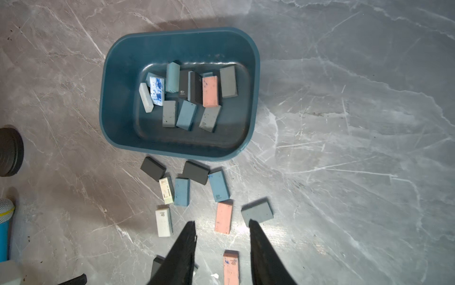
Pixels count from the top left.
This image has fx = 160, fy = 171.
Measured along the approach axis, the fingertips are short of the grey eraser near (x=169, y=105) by 21.3cm.
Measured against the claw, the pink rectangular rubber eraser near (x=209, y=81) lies left.
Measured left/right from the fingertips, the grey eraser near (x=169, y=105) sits 9.5cm left.
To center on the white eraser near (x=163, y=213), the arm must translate left.
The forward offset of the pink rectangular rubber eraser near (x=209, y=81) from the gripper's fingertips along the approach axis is 20.3cm.
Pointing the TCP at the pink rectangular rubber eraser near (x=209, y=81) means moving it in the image up.
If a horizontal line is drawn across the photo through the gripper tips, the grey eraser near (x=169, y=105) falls above it.
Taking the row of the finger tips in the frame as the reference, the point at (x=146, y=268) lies below it.
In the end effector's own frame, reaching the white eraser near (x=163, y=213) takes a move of 10.7cm left, 15.0cm down and 13.7cm forward.
